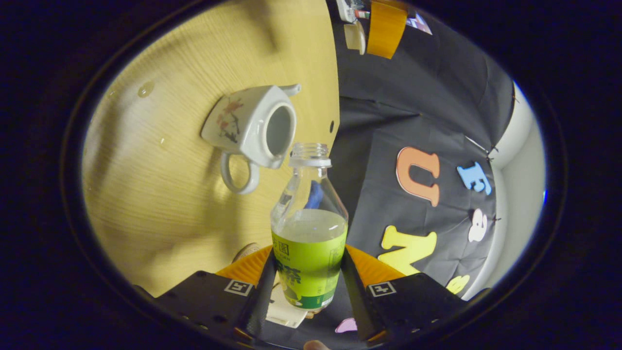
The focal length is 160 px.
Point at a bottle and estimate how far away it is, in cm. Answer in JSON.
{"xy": [309, 214], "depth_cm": 9.7}
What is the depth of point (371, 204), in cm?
62.0
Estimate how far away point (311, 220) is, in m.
0.095
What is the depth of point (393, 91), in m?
0.697
